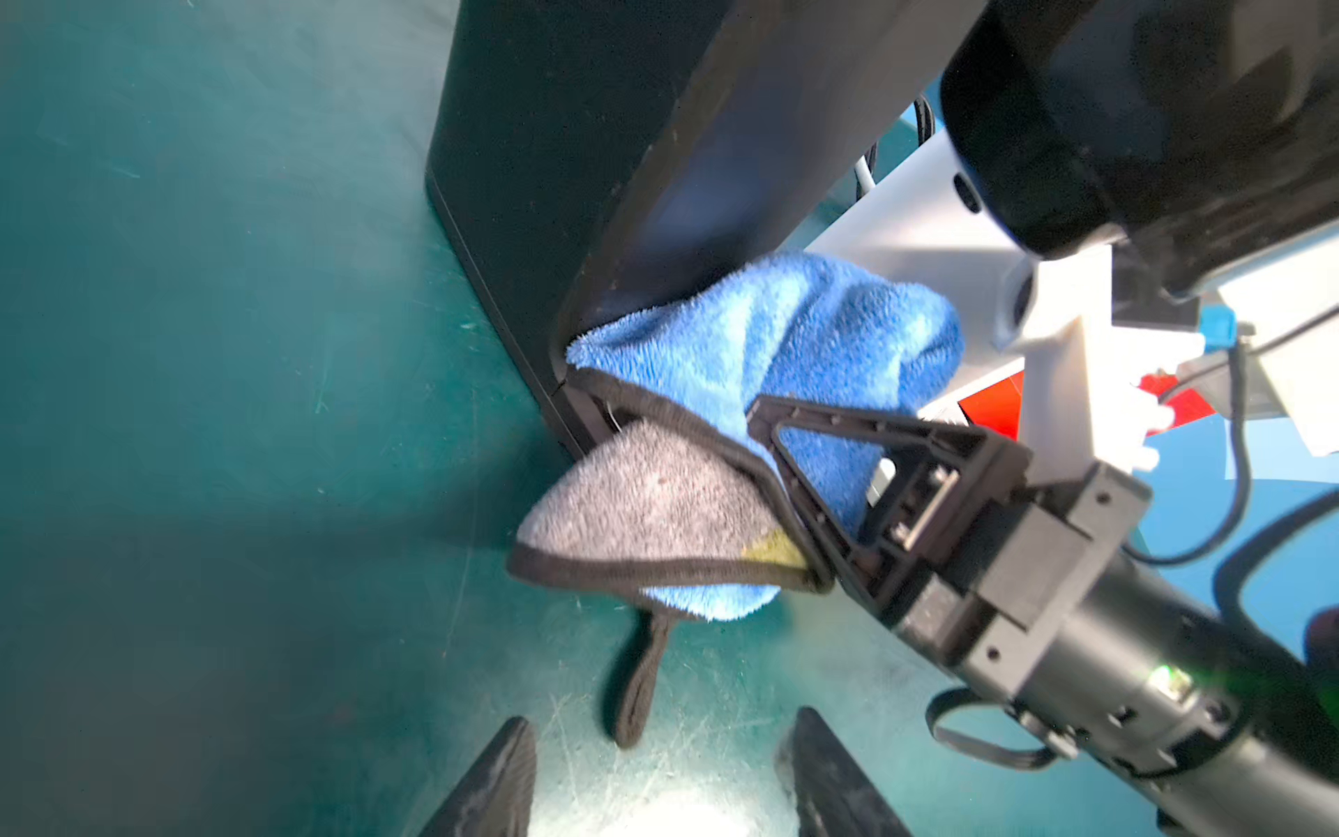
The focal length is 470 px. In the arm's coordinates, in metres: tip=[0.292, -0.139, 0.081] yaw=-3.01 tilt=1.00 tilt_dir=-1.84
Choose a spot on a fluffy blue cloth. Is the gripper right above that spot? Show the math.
Fluffy blue cloth: pixel (806, 329)
Where the gripper would land: (550, 679)
Offset right in the picture: about 0.065 m
Offset up in the picture: about 0.108 m
Picture right, in the arm's axes = (cos(yaw), sin(yaw)) = (cos(-3.01), sin(-3.01)) = (-0.991, -0.131)
Picture up, in the arm's axes = (-sin(yaw), cos(yaw)) = (0.131, -0.991)
Move = offset right * picture right + offset up * picture up = 0.065 * (-0.991, -0.131) + 0.108 * (0.131, -0.991) = (-0.050, -0.116) m
Target = tip + move = (0.292, -0.139) + (-0.050, -0.116) = (0.242, -0.255) m
Distance to move = sqrt((-0.050)^2 + (-0.116)^2) = 0.126 m
Lined up (within 0.02 m)? 0.126 >= 0.02, so no
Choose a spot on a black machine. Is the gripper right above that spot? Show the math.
Black machine: pixel (704, 181)
Where the gripper would land: (550, 679)
Offset right in the picture: about -0.004 m
Offset up in the picture: about 0.107 m
Picture right, in the arm's axes = (cos(yaw), sin(yaw)) = (cos(-3.01), sin(-3.01)) = (-0.991, -0.131)
Picture up, in the arm's axes = (-sin(yaw), cos(yaw)) = (0.131, -0.991)
Move = offset right * picture right + offset up * picture up = -0.004 * (-0.991, -0.131) + 0.107 * (0.131, -0.991) = (0.018, -0.106) m
Target = tip + move = (0.292, -0.139) + (0.018, -0.106) = (0.310, -0.245) m
Distance to move = sqrt(0.018^2 + (-0.106)^2) = 0.108 m
Lined up (within 0.02 m)? 0.108 >= 0.02, so no
